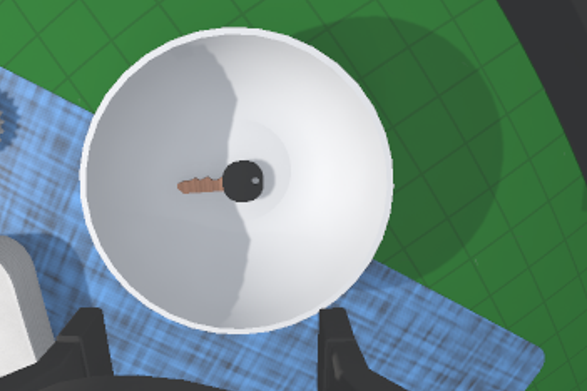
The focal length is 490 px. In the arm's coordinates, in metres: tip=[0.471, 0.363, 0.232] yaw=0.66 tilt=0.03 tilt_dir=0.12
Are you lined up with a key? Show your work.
Key: at (229, 182)
Going straight down, the gripper lands at: (234, 207)
Gap right in the picture ≈ -0.002 m
Gap up in the picture ≈ 0.014 m
Picture right, in the arm's axes = (cos(yaw), sin(yaw)) = (cos(0.66), sin(0.66)) = (0.790, 0.613)
Picture up, in the arm's axes = (-sin(yaw), cos(yaw)) = (-0.613, 0.790)
Move = gap right · picture right + gap up · picture up = -0.002 · (0.790, 0.613) + 0.014 · (-0.613, 0.790) = (-0.010, 0.010) m
Target = tip + move = (0.471, 0.363) + (-0.010, 0.010) = (0.461, 0.373) m
Length of the move = √((-0.010)² + 0.010²) = 0.014 m
Lined up (within 0.02 m)? 0.014 < 0.02, so yes
